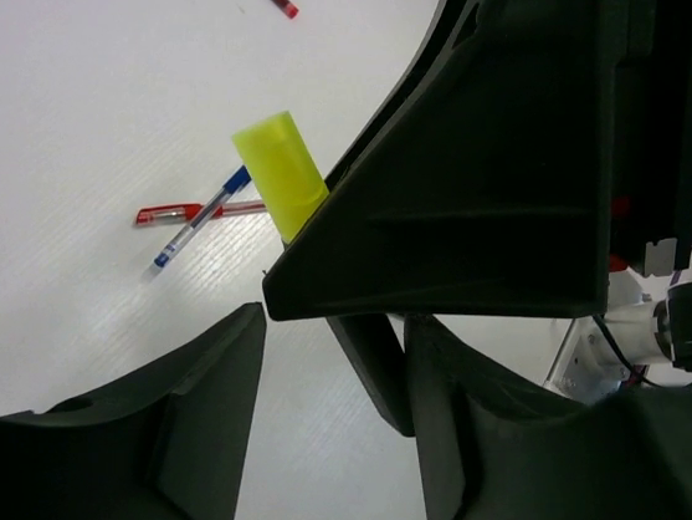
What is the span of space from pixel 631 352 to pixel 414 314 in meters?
0.488

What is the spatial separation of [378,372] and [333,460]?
285 millimetres

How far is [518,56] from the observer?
95 mm

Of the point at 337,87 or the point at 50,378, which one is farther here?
the point at 337,87

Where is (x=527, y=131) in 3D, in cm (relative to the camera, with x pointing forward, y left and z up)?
(10.0, -3.8, 2.7)

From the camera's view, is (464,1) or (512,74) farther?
(464,1)

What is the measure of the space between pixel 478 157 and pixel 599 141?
2.3cm

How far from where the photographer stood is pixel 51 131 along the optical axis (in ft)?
1.160

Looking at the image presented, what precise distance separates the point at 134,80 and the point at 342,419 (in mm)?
323

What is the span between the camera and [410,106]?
105 mm

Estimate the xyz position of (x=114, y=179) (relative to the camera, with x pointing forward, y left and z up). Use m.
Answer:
(0.366, 0.174, 0.060)

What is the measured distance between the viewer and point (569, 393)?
0.520 meters

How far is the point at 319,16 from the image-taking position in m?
0.489

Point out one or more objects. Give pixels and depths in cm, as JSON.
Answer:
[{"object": "yellow cap", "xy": [281, 173], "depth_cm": 12.1}]

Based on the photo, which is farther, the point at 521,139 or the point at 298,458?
the point at 298,458

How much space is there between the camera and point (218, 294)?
382 mm

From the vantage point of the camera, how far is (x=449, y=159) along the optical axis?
0.347 feet

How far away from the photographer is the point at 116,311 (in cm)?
34.6
